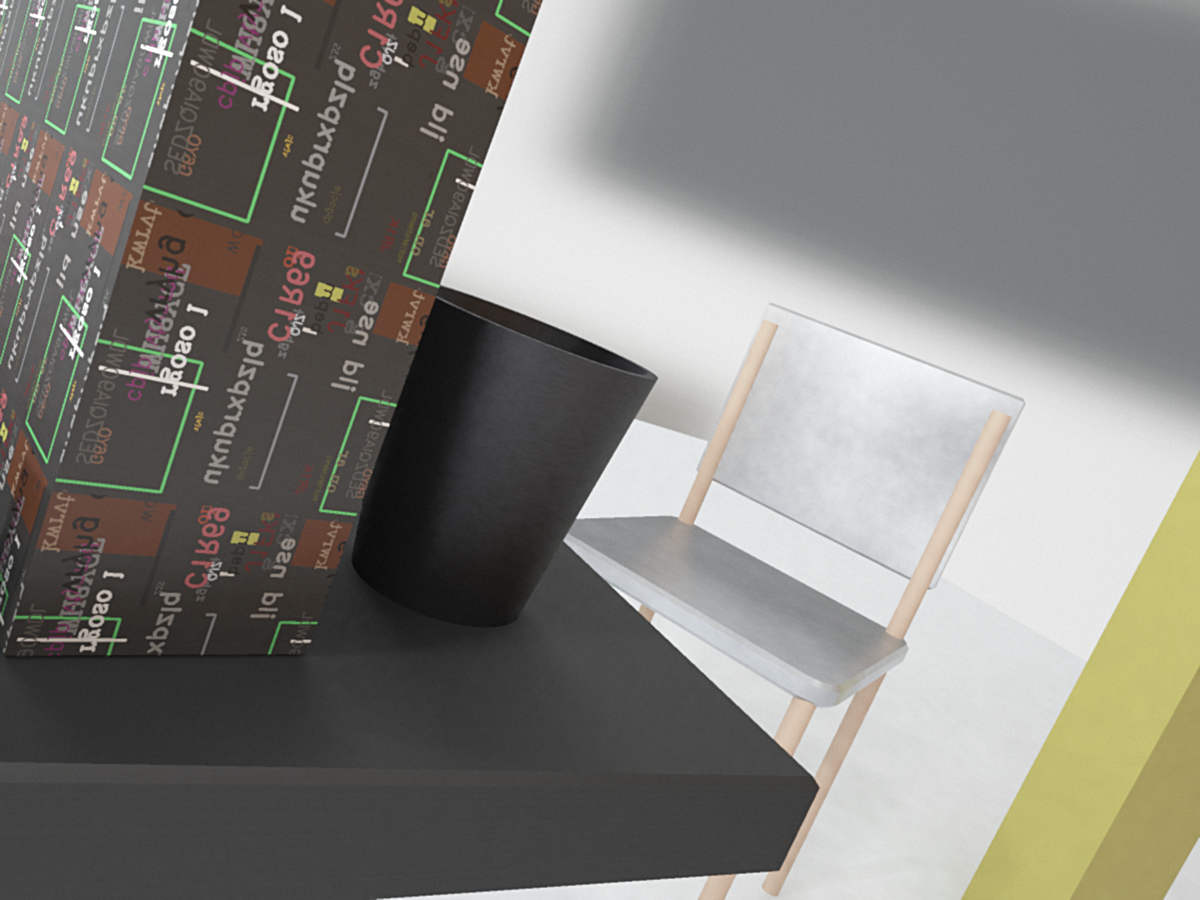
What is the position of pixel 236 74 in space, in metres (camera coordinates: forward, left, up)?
(0.145, 0.057, 0.059)

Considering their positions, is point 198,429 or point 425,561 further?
point 425,561

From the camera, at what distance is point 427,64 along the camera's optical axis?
0.537 ft

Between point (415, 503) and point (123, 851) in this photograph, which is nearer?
point (123, 851)

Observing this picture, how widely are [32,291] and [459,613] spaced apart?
122mm

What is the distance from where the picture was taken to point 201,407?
162mm

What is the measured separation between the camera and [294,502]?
0.181m

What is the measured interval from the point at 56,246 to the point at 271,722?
99 mm

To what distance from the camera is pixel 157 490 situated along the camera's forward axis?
0.534 ft

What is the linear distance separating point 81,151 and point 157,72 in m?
0.037

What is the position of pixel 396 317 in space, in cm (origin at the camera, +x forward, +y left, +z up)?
(17.9, 4.0, 2.6)

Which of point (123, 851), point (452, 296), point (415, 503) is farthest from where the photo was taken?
point (452, 296)

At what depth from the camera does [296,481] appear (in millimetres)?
179

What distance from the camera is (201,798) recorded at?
0.497 ft

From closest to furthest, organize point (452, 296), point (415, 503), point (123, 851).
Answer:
point (123, 851) → point (415, 503) → point (452, 296)

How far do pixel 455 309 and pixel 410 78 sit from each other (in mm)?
66

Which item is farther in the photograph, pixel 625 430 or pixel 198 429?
pixel 625 430

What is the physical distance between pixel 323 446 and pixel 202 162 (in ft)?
0.187

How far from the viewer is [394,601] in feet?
0.791

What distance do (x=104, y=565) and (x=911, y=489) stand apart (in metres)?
1.327

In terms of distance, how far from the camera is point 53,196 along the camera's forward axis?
18.1 centimetres

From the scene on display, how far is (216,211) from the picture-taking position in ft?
0.495

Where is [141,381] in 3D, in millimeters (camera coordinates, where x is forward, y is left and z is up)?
(154, 77, 11)
